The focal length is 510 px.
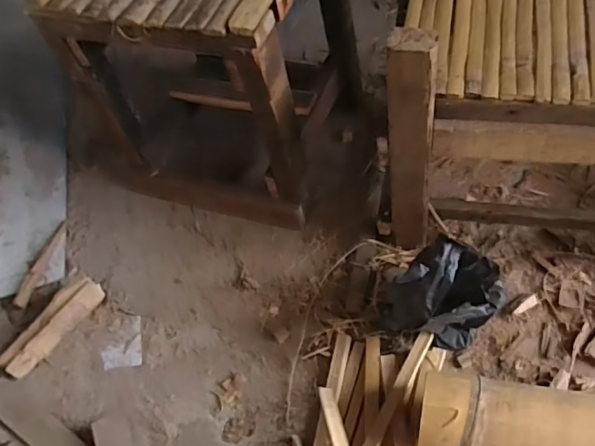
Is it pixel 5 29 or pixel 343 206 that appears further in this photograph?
pixel 5 29

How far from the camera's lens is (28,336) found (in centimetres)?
90.4

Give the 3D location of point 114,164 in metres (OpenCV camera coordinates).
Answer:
(-0.379, -0.115, 1.176)

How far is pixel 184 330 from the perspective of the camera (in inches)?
35.84

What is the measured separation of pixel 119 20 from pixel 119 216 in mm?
430

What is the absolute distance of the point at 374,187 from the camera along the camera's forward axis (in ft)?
3.248

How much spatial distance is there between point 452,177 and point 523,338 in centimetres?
36.9

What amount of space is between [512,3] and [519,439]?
0.629 m

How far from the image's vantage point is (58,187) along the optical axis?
119.3 cm

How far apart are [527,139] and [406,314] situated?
29.3 centimetres

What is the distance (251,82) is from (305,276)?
34.2cm

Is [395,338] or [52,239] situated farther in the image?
[52,239]

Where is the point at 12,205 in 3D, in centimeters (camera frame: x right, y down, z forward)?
(-58.8, -2.5, 117.5)

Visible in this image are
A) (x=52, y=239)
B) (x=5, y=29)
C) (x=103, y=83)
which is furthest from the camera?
(x=5, y=29)

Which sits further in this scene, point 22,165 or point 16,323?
point 22,165

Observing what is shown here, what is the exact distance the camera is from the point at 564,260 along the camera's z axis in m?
0.845

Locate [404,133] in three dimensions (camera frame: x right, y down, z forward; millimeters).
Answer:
(150, -117, 692)

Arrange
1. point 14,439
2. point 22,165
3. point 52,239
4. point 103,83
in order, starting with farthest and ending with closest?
point 22,165 → point 52,239 → point 103,83 → point 14,439

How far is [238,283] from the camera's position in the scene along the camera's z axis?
95.0cm

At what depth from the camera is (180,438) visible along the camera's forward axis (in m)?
0.796

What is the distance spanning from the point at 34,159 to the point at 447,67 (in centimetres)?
96.1

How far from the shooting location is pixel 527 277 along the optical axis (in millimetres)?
839

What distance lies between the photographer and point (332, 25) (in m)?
1.033
